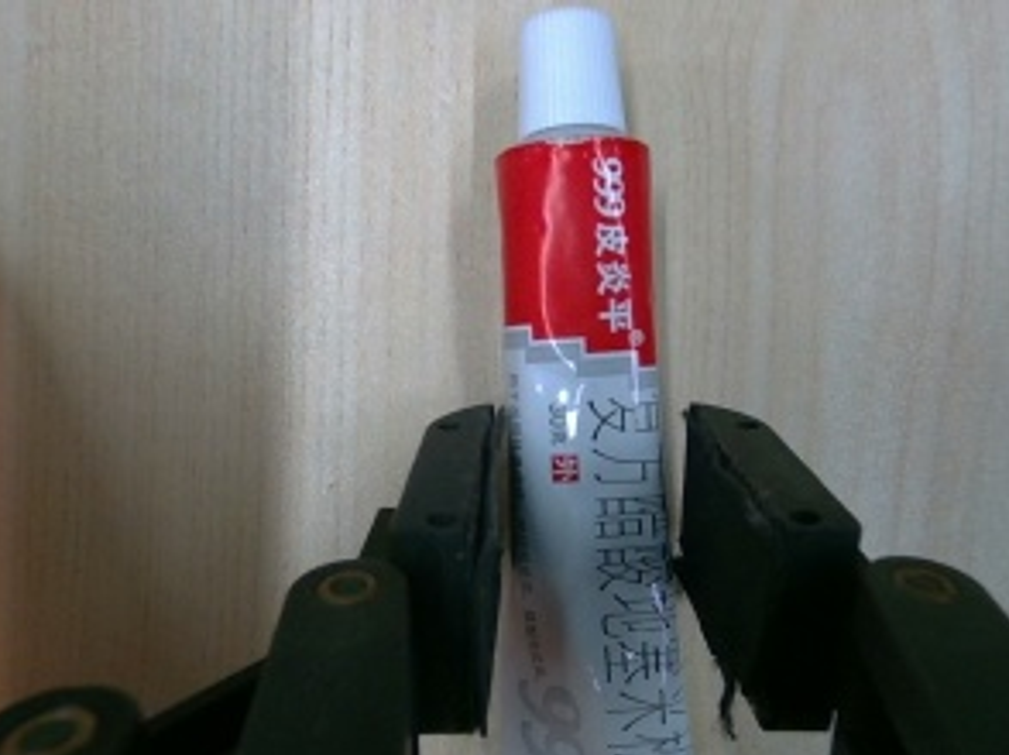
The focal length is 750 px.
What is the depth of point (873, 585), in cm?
6.8
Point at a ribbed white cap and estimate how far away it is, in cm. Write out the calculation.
Location: (567, 36)
Edge pixels: (522, 75), (615, 68)
Span in the image = √((615 − 522)² + (75 − 68)²) = 93 px
Real span ≈ 1.2 cm
Depth = focal length × real span / span in the image = 750 × 1.2 / 93 = 9.7 cm
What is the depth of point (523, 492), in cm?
8.8
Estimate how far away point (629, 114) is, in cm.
11.5
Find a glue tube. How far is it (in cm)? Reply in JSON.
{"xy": [592, 701], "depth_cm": 10.0}
